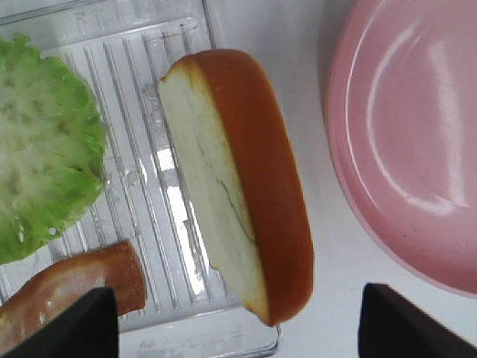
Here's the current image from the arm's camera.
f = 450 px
What's the approach distance from the fingertips to the bread seen at 223,116? Reply in plain English.
3.0 centimetres forward.
In the wrist view, how should the gripper be shifted to sit in line with the plate seen at 428,100? Reply in plain English.
10.9 centimetres right and 3.4 centimetres up in the gripper frame.
left/right + up/down from the tool axis to the bread seen at 223,116
Reply in plain English.
Approximately 0.3 centimetres left and 4.8 centimetres up.
how far till the fingertips are even with the plate seen at 428,100
Reply in plain English.
15.5 centimetres or so.
